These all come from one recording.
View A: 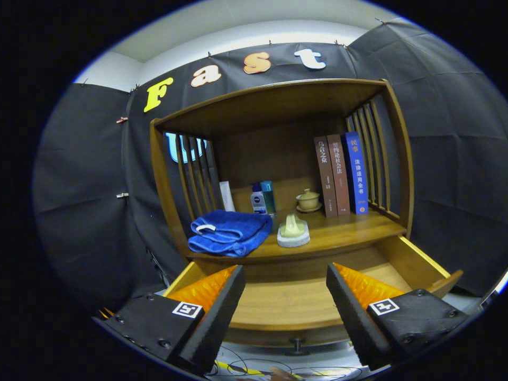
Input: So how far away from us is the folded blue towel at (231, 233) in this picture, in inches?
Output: 15.5
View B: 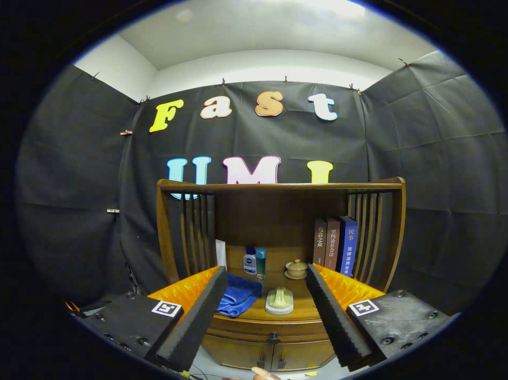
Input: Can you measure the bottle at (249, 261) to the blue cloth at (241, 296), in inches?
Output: 9.3
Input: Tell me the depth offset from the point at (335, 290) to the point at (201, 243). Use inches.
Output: 18.3
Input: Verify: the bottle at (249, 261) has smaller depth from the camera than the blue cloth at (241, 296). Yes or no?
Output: no
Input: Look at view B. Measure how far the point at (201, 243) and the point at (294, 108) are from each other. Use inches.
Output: 48.3
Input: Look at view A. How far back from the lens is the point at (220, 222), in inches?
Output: 17.9
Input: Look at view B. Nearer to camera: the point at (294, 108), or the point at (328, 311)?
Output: point at (328, 311)
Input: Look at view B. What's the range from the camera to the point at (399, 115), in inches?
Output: 29.7
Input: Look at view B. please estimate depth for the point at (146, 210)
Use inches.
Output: 42.9
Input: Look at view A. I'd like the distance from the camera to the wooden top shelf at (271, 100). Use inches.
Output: 13.7
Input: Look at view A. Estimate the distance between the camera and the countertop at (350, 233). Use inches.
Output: 13.3
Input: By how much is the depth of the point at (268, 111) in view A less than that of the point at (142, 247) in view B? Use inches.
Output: 25.1
